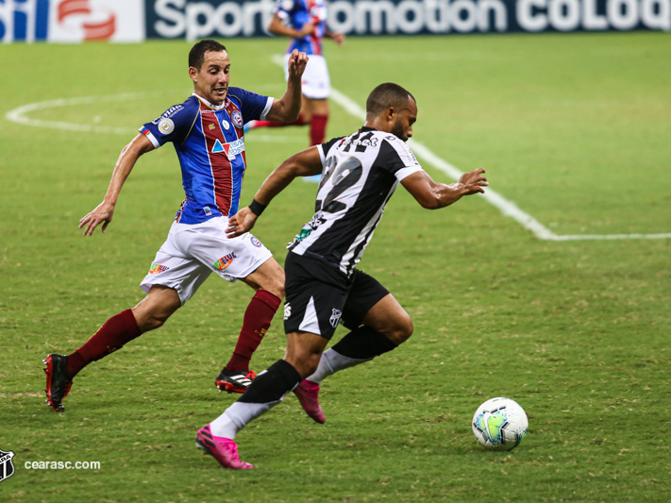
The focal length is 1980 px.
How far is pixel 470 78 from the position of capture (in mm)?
39636

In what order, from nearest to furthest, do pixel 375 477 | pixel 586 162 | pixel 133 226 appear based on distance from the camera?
pixel 375 477, pixel 133 226, pixel 586 162

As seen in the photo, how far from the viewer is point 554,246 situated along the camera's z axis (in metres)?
17.0

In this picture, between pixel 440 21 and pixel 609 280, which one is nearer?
pixel 609 280

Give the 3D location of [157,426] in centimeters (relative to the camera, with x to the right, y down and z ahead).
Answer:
(-85, 83, 940)

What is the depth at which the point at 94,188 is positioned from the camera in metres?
21.3

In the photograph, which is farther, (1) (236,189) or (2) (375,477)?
(1) (236,189)

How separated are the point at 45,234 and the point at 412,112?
29.1 feet

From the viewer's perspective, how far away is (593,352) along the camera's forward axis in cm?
1175

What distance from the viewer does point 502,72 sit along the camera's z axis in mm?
41233

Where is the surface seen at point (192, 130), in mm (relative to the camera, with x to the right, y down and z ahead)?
(-752, -633, 10356)

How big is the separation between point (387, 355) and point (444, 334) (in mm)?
811

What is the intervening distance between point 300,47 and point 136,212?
409 cm

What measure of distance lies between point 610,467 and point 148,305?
2.81m

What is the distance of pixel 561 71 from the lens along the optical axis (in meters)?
41.8

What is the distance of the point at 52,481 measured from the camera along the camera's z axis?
8.06 metres

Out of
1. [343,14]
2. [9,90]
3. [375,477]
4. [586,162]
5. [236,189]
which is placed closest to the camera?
[375,477]

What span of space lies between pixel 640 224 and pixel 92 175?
7113 millimetres

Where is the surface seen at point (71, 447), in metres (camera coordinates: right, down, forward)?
(-1.17, 0.87, 8.78)

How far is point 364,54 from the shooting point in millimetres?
47472

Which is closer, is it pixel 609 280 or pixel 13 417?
pixel 13 417

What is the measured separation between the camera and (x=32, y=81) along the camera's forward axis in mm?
37821

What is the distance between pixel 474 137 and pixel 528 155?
8.17ft
